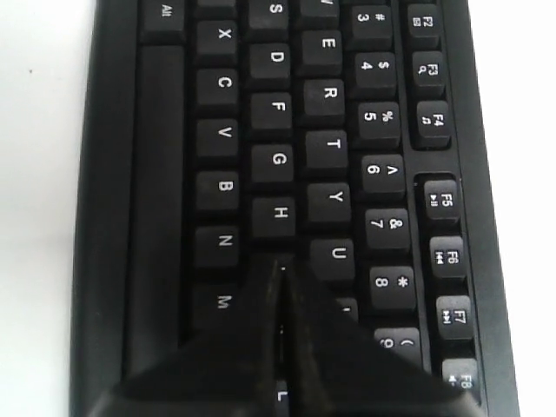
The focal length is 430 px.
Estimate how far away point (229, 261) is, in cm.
14.1
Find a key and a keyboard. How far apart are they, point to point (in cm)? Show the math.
Key: pixel (217, 242), depth: about 14.2 cm
Keyboard: pixel (306, 129), depth: about 15.3 cm
Offset in the image plane: about 4.9 cm
Depth offset = 15.3 - 14.2 = 1.1 cm
Distance = sqrt(offset in the image plane^2 + depth offset^2) = sqrt(4.9^2 + 1.1^2) = 5.0 cm
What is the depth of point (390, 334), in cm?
13.7
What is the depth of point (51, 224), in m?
0.162
